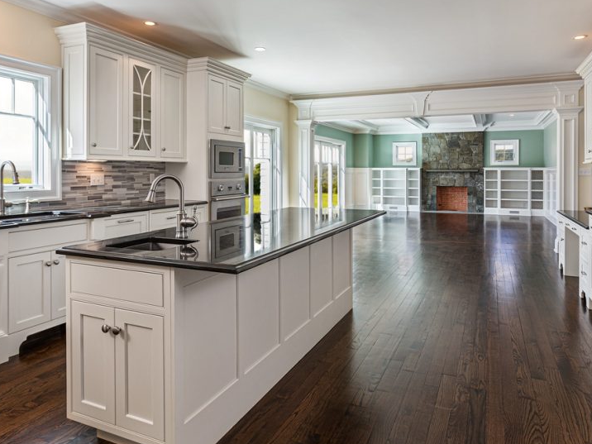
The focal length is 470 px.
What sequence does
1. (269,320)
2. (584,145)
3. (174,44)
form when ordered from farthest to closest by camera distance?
1. (584,145)
2. (174,44)
3. (269,320)

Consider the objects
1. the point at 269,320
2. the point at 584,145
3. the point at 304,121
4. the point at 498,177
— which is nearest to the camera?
the point at 269,320

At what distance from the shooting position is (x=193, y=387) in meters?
1.97

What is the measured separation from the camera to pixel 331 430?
89.4 inches

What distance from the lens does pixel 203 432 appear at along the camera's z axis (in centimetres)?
205

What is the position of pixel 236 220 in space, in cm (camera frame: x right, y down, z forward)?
(-42, -1, 330)

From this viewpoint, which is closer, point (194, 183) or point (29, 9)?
point (29, 9)

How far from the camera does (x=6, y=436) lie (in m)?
2.16

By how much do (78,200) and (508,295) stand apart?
14.0 feet

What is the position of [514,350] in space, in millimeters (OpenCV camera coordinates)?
(1497, 885, 3323)

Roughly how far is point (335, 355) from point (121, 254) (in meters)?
1.80

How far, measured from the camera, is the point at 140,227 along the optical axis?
4366mm

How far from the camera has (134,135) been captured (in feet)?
15.1

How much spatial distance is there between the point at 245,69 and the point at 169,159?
2.07m

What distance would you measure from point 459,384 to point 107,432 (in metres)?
1.91

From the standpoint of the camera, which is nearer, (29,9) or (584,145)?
(29,9)

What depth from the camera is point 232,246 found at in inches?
82.8

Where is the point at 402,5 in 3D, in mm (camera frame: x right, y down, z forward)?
(917, -1878, 4122)

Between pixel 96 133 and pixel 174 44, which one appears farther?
pixel 174 44

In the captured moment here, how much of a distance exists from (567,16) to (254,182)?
4.86 meters

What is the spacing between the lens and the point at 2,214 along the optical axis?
3.43 metres

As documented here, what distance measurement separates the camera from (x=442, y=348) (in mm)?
3354

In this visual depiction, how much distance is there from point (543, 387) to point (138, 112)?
13.3 feet
